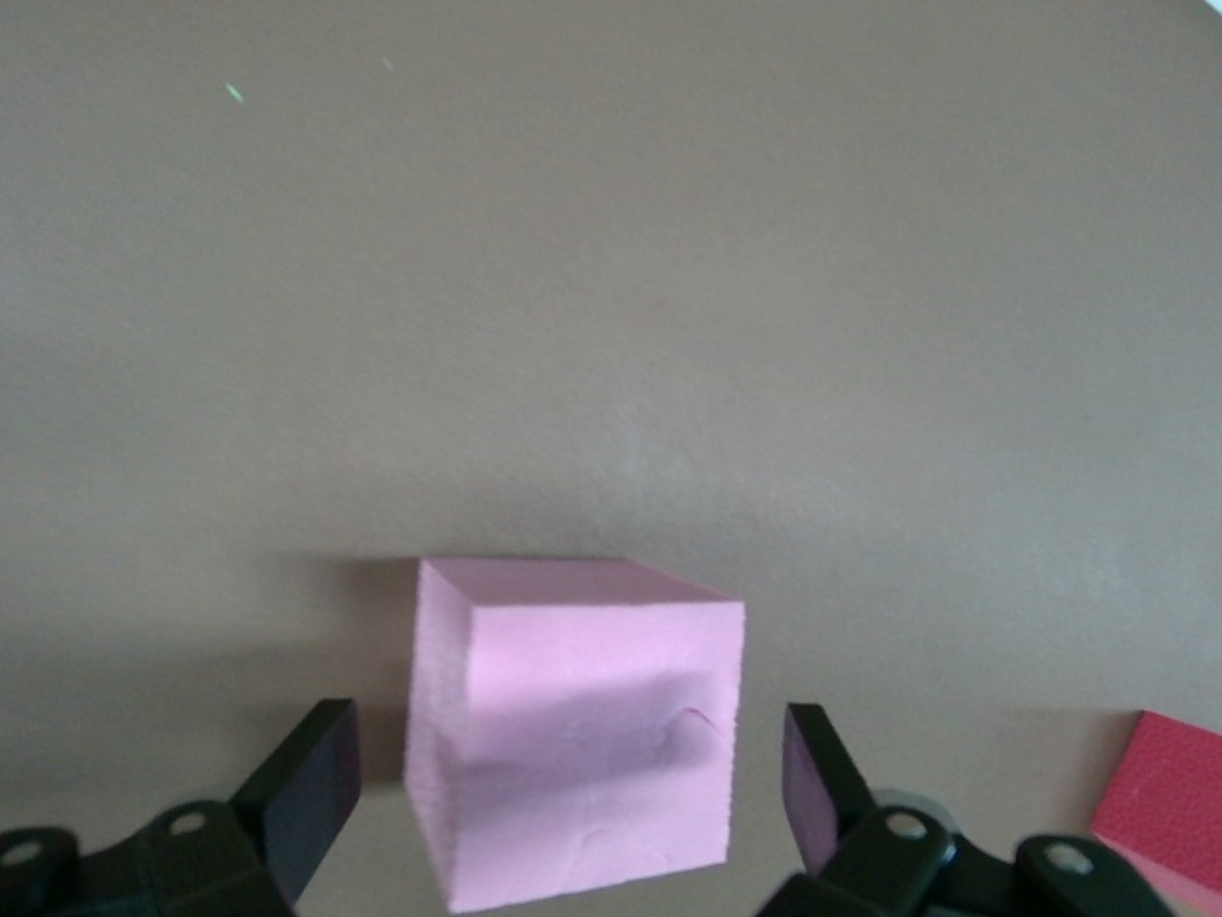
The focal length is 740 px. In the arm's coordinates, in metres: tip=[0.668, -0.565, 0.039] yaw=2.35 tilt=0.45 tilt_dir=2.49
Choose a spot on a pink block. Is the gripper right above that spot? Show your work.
Pink block: pixel (575, 682)
Where the gripper would land: (570, 746)
Gap right in the picture ~ -0.004 m
Gap up in the picture ~ 0.019 m
Picture right, in the arm's axes = (cos(yaw), sin(yaw)) = (cos(2.35), sin(2.35)) = (-0.703, 0.711)
Picture up, in the arm's axes = (-sin(yaw), cos(yaw)) = (-0.711, -0.703)
Move = gap right * picture right + gap up * picture up = -0.004 * (-0.703, 0.711) + 0.019 * (-0.711, -0.703) = (-0.011, -0.016) m
Target = tip + move = (0.668, -0.565) + (-0.011, -0.016) = (0.657, -0.581) m
Length of the move = sqrt((-0.011)**2 + (-0.016)**2) = 0.019 m
Lined up (within 0.02 m)? 0.019 < 0.02, so yes
